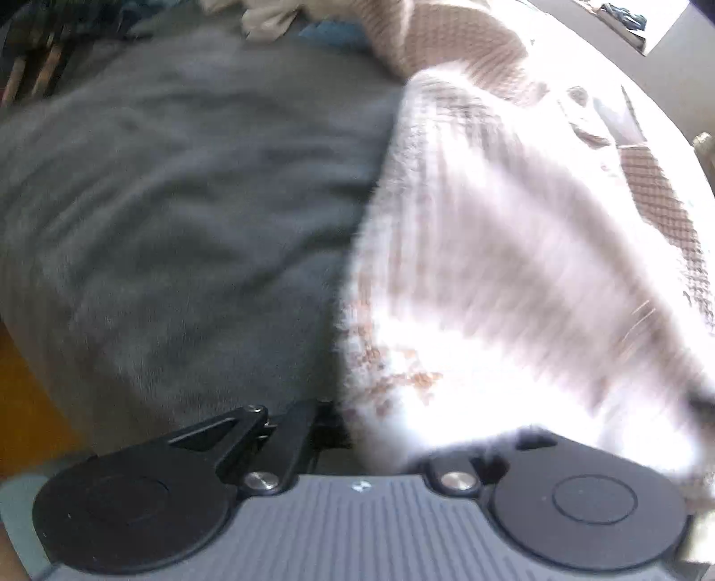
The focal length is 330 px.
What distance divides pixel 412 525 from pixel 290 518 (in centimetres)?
2.2

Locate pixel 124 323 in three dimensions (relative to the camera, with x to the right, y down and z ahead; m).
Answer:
(-0.153, 0.012, 0.177)

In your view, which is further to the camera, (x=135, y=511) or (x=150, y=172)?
(x=150, y=172)

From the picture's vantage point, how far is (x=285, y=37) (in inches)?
12.64

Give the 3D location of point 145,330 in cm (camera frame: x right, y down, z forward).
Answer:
(-13.5, 1.6, 17.9)

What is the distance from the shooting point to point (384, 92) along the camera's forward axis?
30.4cm

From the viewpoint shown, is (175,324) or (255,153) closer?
(175,324)

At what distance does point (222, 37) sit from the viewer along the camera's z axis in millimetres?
308

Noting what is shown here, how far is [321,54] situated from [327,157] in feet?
0.633

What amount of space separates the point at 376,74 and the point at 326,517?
1.329 ft

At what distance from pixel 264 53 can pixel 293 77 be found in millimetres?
72

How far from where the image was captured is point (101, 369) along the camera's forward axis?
0.539ft

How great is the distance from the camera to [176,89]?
0.857 ft

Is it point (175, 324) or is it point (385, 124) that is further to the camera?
point (385, 124)

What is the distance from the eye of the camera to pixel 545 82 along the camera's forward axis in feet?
1.042

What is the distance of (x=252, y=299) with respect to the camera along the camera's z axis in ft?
0.658

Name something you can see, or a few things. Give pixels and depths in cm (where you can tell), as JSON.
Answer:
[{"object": "orange floor", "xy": [22, 402]}, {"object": "pink-and-white checked wool jacket", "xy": [491, 245]}, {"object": "grey bedspread", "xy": [178, 201], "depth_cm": 21.4}]

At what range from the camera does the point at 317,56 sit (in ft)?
1.024
